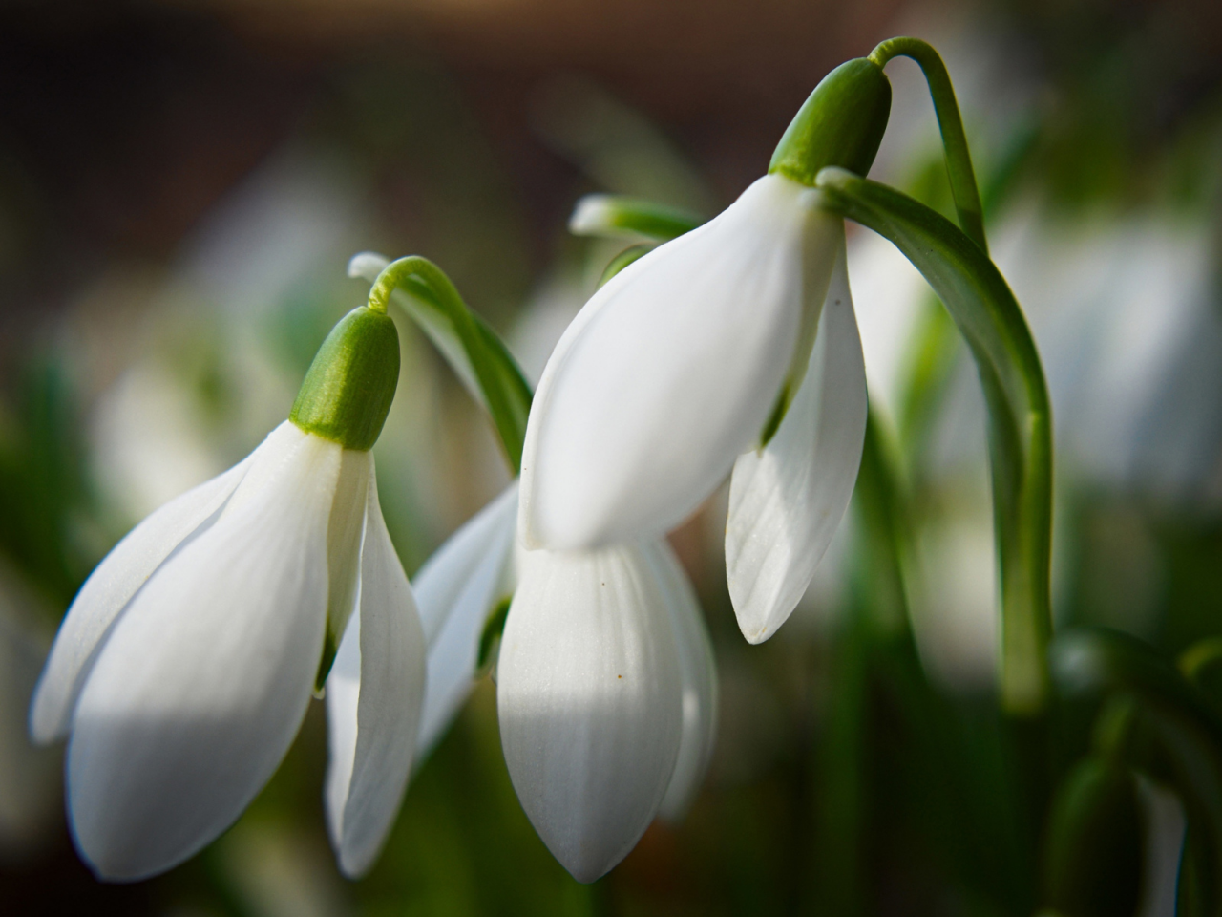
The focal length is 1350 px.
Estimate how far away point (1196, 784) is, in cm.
7.2
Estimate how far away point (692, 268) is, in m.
0.058
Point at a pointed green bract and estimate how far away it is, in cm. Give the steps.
Position in the image: (1003, 404)
Edge pixels: (904, 195), (1043, 704)
Apparent span = √((1043 - 904)² + (704 - 195)²) = 528 px
Actual span ≈ 2.6 cm
Distance from the camera = focal length × actual span / apparent span = 1350 × 2.6 / 528 = 6.6 cm
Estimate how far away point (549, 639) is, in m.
0.065
